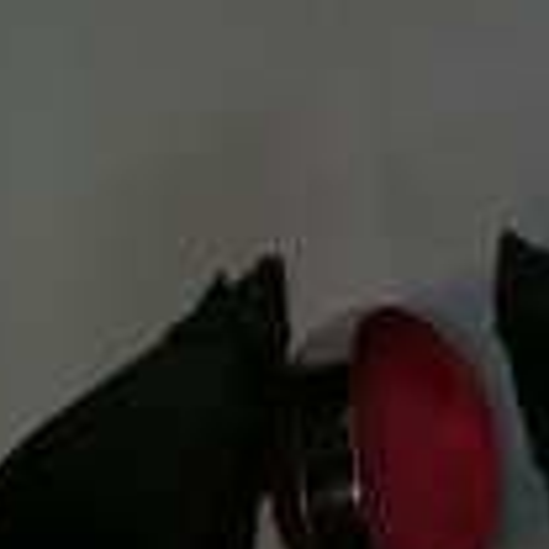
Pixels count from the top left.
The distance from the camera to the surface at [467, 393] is 19.3 cm.
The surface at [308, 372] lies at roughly 16.1 cm from the camera.
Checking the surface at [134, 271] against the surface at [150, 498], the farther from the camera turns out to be the surface at [134, 271].
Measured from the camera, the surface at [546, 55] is 20.3 cm away.
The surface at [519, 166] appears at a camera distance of 20.5 cm.
